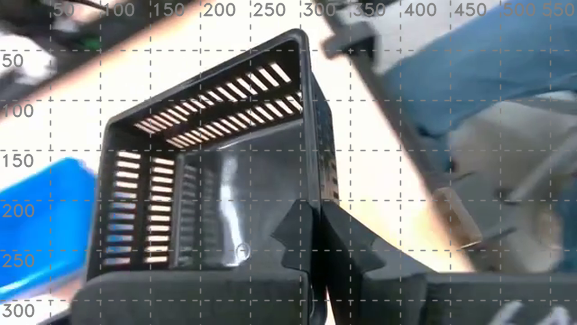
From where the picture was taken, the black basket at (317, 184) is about 10.3 centimetres away.
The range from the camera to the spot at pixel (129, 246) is 18.5 centimetres.
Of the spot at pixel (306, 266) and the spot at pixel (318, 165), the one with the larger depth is the spot at pixel (318, 165).
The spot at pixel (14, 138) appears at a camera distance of 43.9 centimetres.
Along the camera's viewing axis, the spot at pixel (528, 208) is 89.3 centimetres out.
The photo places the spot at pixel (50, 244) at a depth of 34.4 centimetres.
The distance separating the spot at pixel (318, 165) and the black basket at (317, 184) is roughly 1.0 centimetres.
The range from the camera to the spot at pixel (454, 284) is 3.5 centimetres.
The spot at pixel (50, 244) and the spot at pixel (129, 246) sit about 24.6 centimetres from each other.
